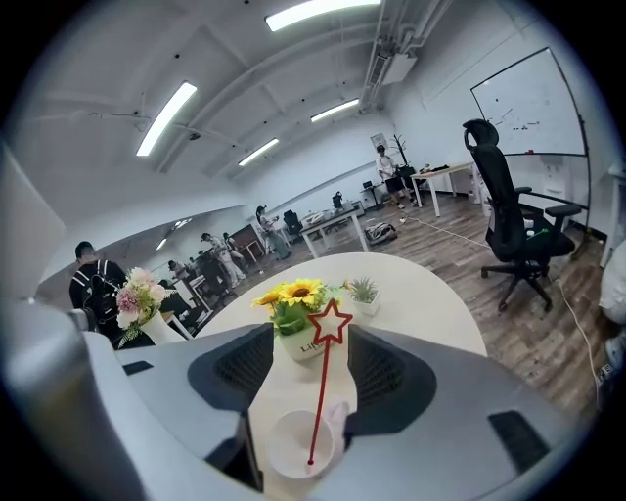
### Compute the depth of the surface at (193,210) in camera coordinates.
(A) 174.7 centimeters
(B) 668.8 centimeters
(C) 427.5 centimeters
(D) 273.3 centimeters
(D) 273.3 centimeters

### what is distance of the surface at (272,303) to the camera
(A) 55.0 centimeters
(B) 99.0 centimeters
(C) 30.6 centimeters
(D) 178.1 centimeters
(C) 30.6 centimeters

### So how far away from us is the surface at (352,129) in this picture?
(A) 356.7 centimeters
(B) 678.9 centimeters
(A) 356.7 centimeters

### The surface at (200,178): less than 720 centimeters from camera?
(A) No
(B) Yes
(B) Yes

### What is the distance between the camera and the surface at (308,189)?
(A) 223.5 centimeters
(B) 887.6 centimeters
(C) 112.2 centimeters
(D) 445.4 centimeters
(D) 445.4 centimeters

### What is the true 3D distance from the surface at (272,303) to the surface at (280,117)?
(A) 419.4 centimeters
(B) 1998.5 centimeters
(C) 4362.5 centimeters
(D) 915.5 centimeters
(A) 419.4 centimeters

